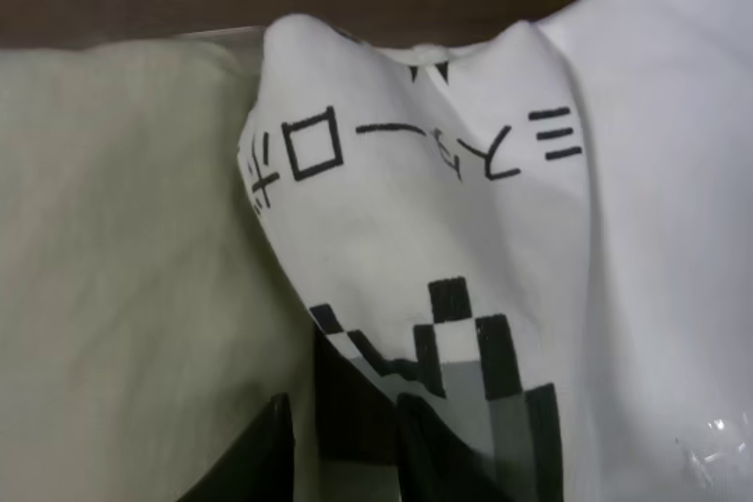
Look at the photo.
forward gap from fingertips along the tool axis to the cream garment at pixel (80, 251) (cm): 2
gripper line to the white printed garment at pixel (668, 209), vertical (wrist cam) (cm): 3 up
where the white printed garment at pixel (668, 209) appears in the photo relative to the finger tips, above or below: above
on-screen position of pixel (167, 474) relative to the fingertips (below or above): below
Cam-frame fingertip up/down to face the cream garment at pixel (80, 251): up
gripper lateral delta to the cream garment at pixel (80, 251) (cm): 6 left
